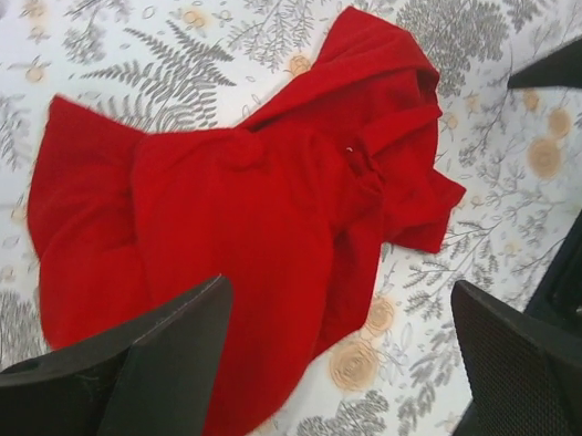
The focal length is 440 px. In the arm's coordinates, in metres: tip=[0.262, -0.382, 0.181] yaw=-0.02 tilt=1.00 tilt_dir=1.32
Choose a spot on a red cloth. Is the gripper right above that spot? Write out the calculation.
Red cloth: pixel (282, 203)
Going straight down, the gripper lands at: (279, 281)
Error right in the picture ≈ 0.004 m
Error up in the picture ≈ 0.047 m
Picture right, in the arm's axes = (cos(yaw), sin(yaw)) = (cos(-0.02), sin(-0.02)) = (1.000, -0.020)
Picture up, in the arm's axes = (-sin(yaw), cos(yaw)) = (0.020, 1.000)
Move = error right * picture right + error up * picture up = 0.004 * (1.000, -0.020) + 0.047 * (0.020, 1.000) = (0.005, 0.047) m
Target = tip + move = (0.262, -0.382) + (0.005, 0.047) = (0.267, -0.335) m
Length of the move = sqrt(0.005^2 + 0.047^2) = 0.047 m
Lined up (within 0.02 m)? 0.047 >= 0.02, so no
